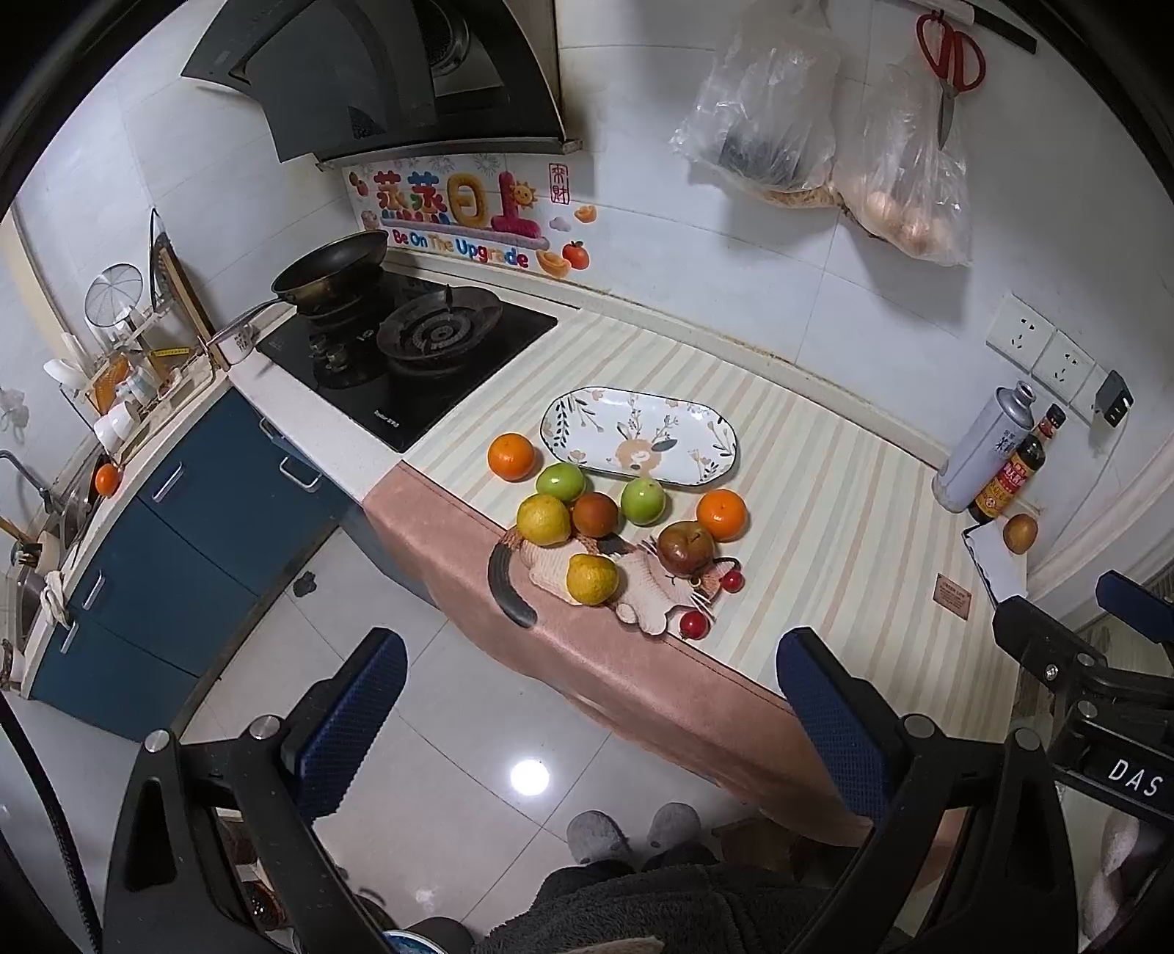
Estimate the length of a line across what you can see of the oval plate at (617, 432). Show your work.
Actual span ≈ 28.2 cm
Opposite edges: (542, 420), (736, 452)
Apparent span = √((736 − 542)² + (452 − 420)²) = 197 px
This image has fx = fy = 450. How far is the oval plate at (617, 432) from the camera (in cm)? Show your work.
Distance from the camera = focal length × actual span ÷ apparent span = 450 × 28.2 ÷ 197 = 64.4 cm
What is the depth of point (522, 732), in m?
1.116
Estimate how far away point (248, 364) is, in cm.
85.5
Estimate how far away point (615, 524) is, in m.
0.548
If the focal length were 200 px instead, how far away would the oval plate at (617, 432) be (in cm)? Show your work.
Distance from the camera = focal length × actual span ÷ apparent span = 200 × 28.2 ÷ 197 = 28.6 cm
